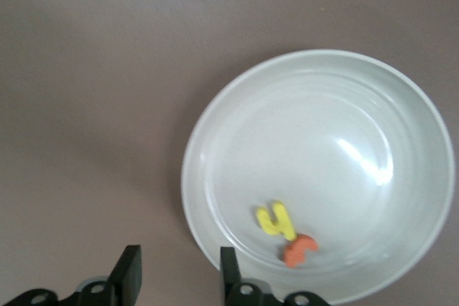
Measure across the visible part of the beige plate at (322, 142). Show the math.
Real span ≈ 19.9 cm
Edge pixels: (199, 117), (440, 231)
Span in pixels = √((440 - 199)² + (231 - 117)²) = 267 px
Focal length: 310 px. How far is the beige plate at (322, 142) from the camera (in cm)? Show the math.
Distance from the camera = focal length · real span / span in pixels = 310 · 19.9 / 267 = 23.1 cm
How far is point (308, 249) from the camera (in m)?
0.263
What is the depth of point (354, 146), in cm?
24.5
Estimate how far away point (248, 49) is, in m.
0.243
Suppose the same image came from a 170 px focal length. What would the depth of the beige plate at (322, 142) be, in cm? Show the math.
Distance from the camera = focal length · real span / span in pixels = 170 · 19.9 / 267 = 12.7 cm
